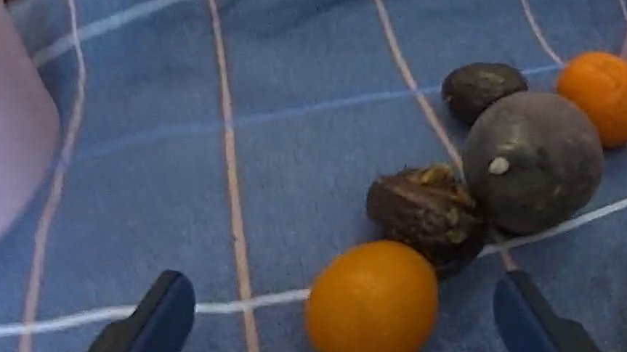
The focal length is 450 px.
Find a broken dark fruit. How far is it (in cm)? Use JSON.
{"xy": [425, 214], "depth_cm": 13.0}
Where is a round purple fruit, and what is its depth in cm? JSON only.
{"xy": [534, 163], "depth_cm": 12.6}
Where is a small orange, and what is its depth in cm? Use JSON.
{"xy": [372, 308], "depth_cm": 10.9}
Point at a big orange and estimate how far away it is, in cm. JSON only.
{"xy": [607, 98], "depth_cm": 16.3}
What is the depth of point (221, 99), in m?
0.211
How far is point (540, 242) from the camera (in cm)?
15.0
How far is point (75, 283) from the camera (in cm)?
14.2
